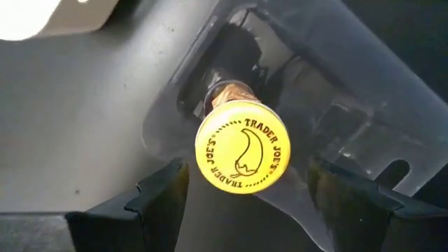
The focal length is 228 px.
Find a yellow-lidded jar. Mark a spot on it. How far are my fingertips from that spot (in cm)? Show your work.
Where the fingertips would meet: pixel (246, 167), depth ≈ 11.0 cm
Yellow-lidded jar: pixel (243, 155), depth ≈ 11.4 cm
Ahead = object depth − fingertip depth = 11.4 − 11.0 = 0.4 cm
Right of the fingertips ≈ -0.1 cm
Down from the fingertips ≈ -0.5 cm
Distance = √(ahead² + right² + down²) = √(0.4² + (-0.1)² + (-0.5)²) = 0.6 cm
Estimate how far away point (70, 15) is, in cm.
13.6
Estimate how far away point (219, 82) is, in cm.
21.8
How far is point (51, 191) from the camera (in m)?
0.24
